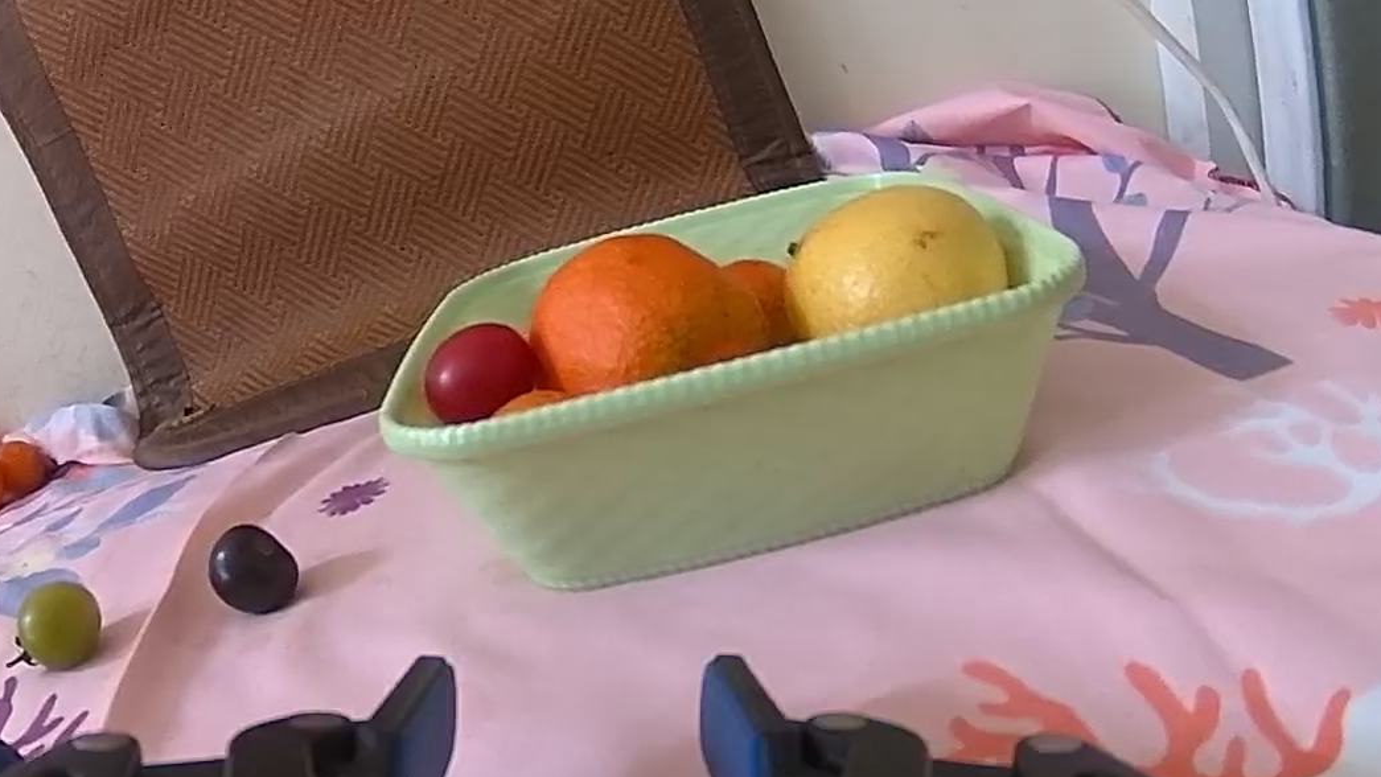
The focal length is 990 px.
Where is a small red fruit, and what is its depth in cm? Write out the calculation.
Position in the image: (480, 373)
Opposite edges: (427, 404), (527, 339)
Apparent size = √((527 - 427)² + (404 - 339)²) = 119 px
True size ≈ 3.1 cm
Distance from the camera = focal length × true size / apparent size = 990 × 3.1 / 119 = 25.8 cm
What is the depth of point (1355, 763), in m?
0.118
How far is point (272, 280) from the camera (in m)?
0.512
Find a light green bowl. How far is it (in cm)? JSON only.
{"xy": [768, 459], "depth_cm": 21.3}
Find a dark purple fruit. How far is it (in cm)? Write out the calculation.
Position in the image: (253, 571)
Opposite edges: (253, 525), (253, 615)
Apparent size = 615 - 525 = 90 px
True size ≈ 2.6 cm
Distance from the camera = focal length × true size / apparent size = 990 × 2.6 / 90 = 28.6 cm
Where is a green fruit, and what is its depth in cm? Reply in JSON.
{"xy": [57, 624], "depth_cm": 26.9}
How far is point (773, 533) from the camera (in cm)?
22.7
